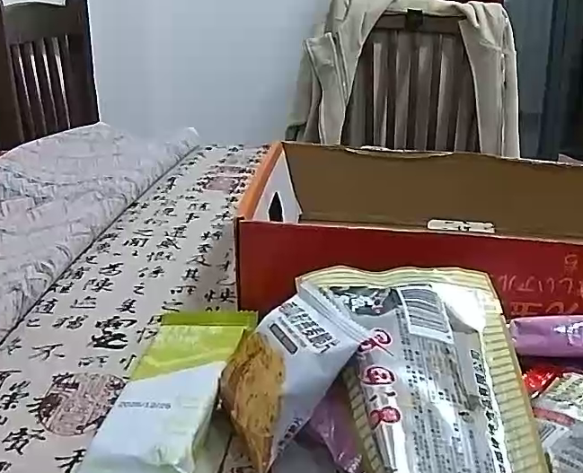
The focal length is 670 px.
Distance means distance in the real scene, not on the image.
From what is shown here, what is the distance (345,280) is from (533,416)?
0.110m

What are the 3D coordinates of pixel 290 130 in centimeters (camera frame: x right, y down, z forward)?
(-0.4, -26.9, 169.1)

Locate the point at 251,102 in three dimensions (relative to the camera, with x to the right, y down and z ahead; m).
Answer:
(-0.131, -0.426, 2.105)

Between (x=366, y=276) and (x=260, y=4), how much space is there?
73.81 inches

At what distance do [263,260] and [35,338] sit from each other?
0.148 m

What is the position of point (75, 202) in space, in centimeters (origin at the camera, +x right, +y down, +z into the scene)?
(-19.3, -3.4, 57.9)

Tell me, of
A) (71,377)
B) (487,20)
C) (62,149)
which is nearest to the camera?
(71,377)

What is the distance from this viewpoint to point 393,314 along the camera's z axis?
0.937ft

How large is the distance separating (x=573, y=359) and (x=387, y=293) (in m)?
0.103

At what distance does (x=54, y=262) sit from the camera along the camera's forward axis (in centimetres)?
45.6

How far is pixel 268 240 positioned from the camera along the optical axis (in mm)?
359

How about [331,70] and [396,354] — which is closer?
[396,354]

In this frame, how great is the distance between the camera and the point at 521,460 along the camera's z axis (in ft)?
0.769

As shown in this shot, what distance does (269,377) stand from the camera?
27.0cm

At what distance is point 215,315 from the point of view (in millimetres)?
366

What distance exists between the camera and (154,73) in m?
1.978

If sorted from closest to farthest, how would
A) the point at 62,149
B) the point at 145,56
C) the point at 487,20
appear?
the point at 62,149
the point at 487,20
the point at 145,56

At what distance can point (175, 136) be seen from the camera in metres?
0.859

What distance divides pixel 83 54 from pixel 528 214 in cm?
106.5

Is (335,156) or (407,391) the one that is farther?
(335,156)

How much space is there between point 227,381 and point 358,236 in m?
0.108

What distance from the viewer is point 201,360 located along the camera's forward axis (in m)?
0.317

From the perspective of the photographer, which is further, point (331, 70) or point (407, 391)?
point (331, 70)
